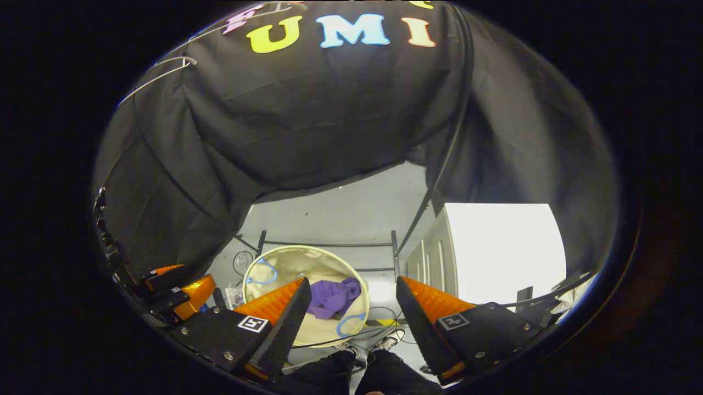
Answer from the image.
Give me the range from the camera to the spot at pixel (476, 154).
Answer:
0.760m
Tell me the distance between the camera and the spot at pixel (316, 244).
Answer:
1.060m
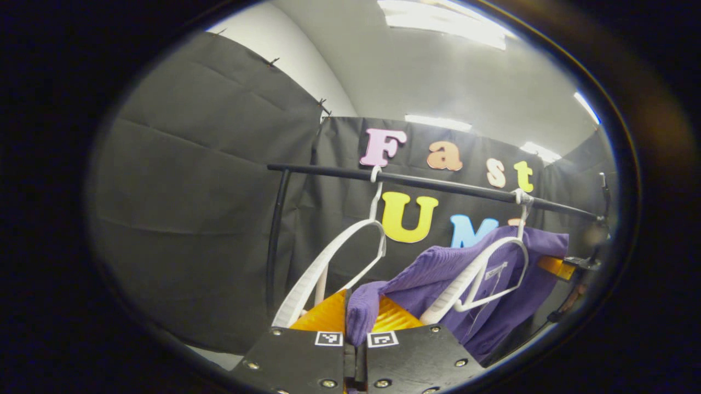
Give me the range from the camera to the spot at pixel (237, 160).
Answer:
0.674m
Tell me the distance between the camera and the spot at pixel (458, 92).
Answer:
1.767m
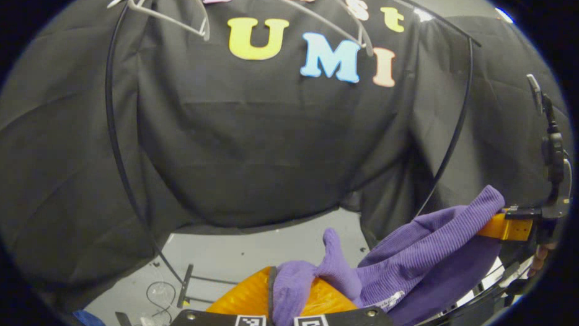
Give me the range from the camera to the spot at pixel (239, 75).
Answer:
0.939m
Tell me the distance between the camera and the spot at pixel (242, 46).
Answer:
0.900m
